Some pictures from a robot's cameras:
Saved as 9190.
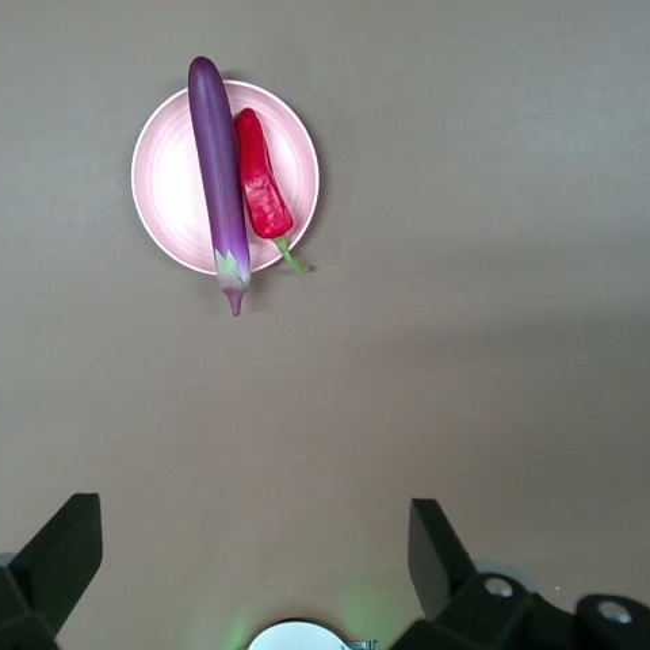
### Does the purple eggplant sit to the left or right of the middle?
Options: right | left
left

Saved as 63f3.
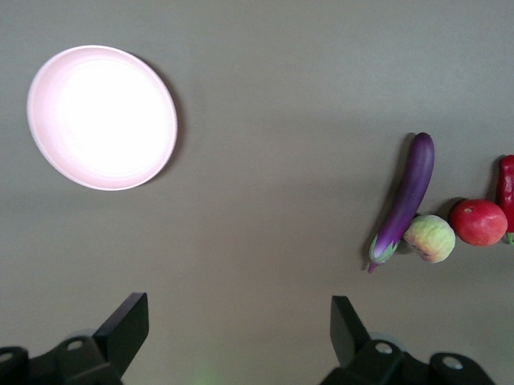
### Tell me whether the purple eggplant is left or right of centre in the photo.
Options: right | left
right

